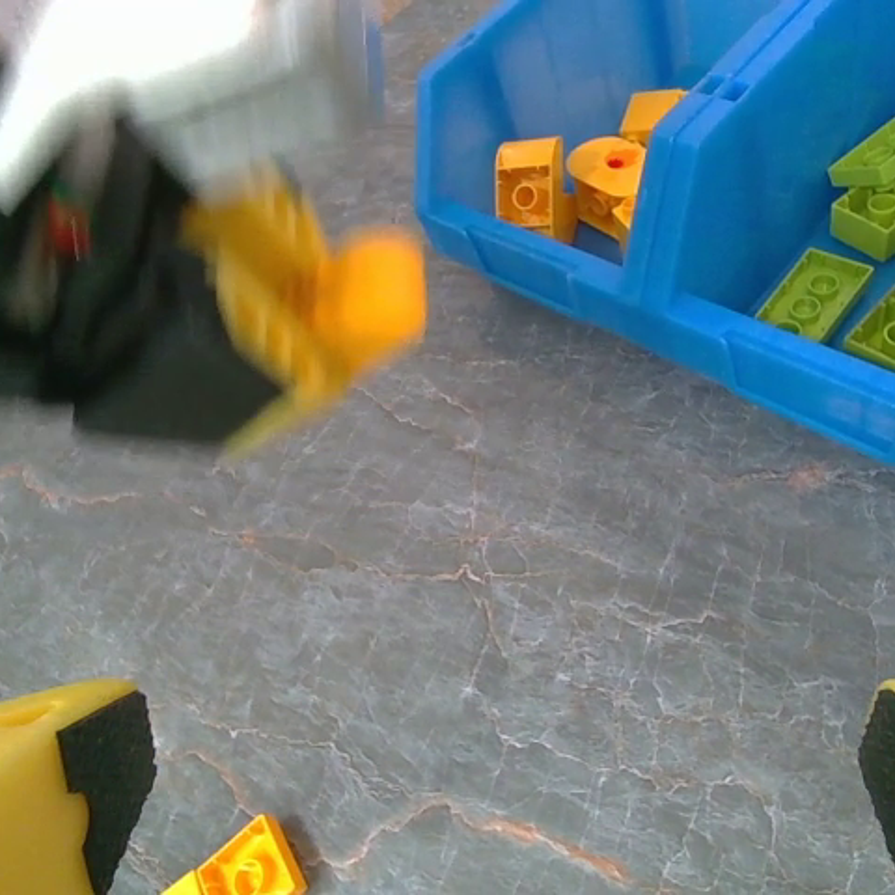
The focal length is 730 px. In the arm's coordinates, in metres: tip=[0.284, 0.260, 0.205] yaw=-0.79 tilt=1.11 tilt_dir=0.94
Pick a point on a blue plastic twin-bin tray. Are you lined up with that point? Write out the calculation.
Blue plastic twin-bin tray: pixel (797, 79)
Where the gripper would land if it went straight down: (679, 871)
Offset right in the picture ~ 0.094 m
Offset up in the picture ~ 0.257 m
Picture right, in the arm's axes = (cos(yaw), sin(yaw)) = (cos(-0.79), sin(-0.79)) = (0.704, -0.710)
Picture up, in the arm's axes = (-sin(yaw), cos(yaw)) = (0.710, 0.704)
Move = offset right * picture right + offset up * picture up = 0.094 * (0.704, -0.710) + 0.257 * (0.710, 0.704) = (0.249, 0.114) m
New position = tip + move = (0.284, 0.260) + (0.249, 0.114) = (0.533, 0.374) m
Length of the move = sqrt(0.249**2 + 0.114**2) = 0.274 m
Lined up (within 0.02 m)? 0.274 >= 0.02, so no
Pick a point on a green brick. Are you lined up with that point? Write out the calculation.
Green brick: pixel (825, 284)
Where the gripper would land if it went straight down: (679, 871)
Offset right in the picture ~ 0.101 m
Offset up in the picture ~ 0.230 m
Picture right, in the arm's axes = (cos(yaw), sin(yaw)) = (cos(-0.79), sin(-0.79)) = (0.704, -0.710)
Picture up, in the arm's axes = (-sin(yaw), cos(yaw)) = (0.710, 0.704)
Move = offset right * picture right + offset up * picture up = 0.101 * (0.704, -0.710) + 0.230 * (0.710, 0.704) = (0.234, 0.090) m
New position = tip + move = (0.284, 0.260) + (0.234, 0.090) = (0.518, 0.350) m
Length of the move = sqrt(0.234**2 + 0.090**2) = 0.251 m
Lined up (within 0.02 m)? 0.251 >= 0.02, so no
